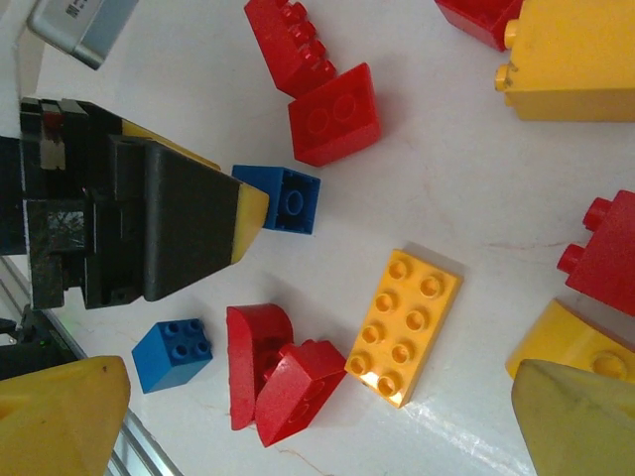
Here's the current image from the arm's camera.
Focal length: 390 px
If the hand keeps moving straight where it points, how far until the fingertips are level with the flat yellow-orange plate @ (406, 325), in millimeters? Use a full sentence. The axial distance from the jaws to the flat yellow-orange plate is 62 millimeters.
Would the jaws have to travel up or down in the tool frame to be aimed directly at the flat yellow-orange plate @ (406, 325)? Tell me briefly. Go down.
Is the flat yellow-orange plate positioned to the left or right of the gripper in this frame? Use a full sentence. To line up with the flat yellow-orange plate, the gripper must shift right.
